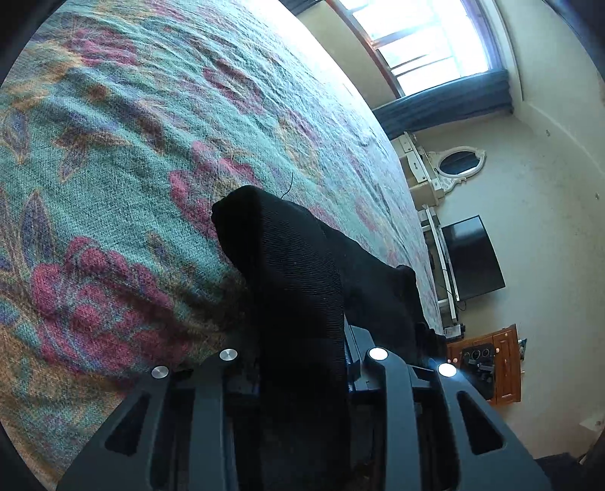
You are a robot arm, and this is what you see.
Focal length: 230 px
nearest to cam (the point at 374,369|the point at 357,68): point at 374,369
the point at 487,158 depth estimate (centimetres): 220
distance from camera to the point at 379,232 (centimetres): 36
est. distance the point at 357,68 to the point at 468,152 (centimetres): 194
the point at 418,169 / the point at 487,158 distance (centimetres): 116
the point at 468,152 range from camera (centimetres): 244
